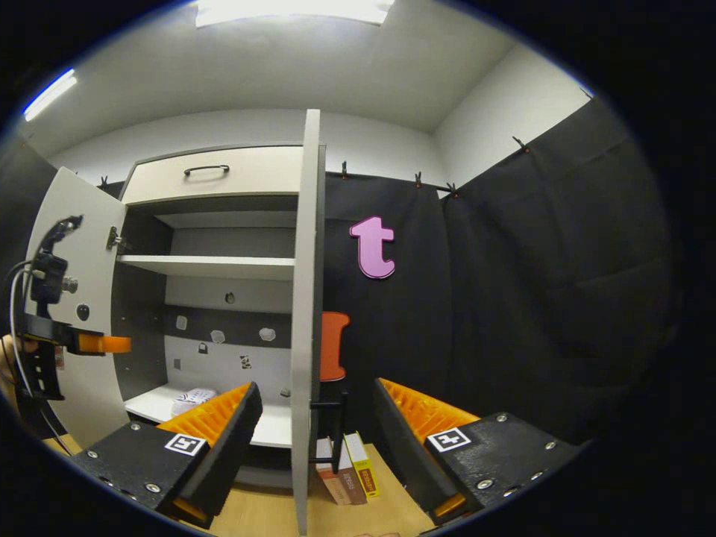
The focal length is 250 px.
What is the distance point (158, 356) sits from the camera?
1.710ft

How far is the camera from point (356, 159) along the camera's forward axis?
69.65 inches

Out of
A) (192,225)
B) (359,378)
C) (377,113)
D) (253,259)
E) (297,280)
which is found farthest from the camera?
(377,113)

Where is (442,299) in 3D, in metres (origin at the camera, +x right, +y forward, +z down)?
(0.359, 0.952, 0.142)

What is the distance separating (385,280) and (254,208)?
56.9 centimetres

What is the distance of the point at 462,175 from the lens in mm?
1643

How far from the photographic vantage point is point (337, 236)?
0.898 metres

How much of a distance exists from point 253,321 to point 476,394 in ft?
2.881

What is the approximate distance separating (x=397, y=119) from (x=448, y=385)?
2535 mm

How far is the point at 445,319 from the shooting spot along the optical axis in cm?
93.8

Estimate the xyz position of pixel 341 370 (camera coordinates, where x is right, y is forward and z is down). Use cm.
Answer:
(-4.5, 79.2, 41.7)

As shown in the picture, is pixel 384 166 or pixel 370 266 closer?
pixel 370 266

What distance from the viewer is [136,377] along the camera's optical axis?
0.385 meters

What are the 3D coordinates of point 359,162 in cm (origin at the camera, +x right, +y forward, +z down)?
(4.8, 176.7, -96.5)

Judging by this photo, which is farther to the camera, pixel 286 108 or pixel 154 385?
pixel 286 108

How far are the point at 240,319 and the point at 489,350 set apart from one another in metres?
0.889

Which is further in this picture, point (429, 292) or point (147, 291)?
point (429, 292)

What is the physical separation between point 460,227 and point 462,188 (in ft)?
0.819

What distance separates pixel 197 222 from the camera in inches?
23.68

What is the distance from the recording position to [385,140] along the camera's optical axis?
1.909 m

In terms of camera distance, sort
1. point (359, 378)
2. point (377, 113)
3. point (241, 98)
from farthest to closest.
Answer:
point (377, 113), point (241, 98), point (359, 378)

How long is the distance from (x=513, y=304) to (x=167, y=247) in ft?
4.001

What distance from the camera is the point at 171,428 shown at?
0.189ft
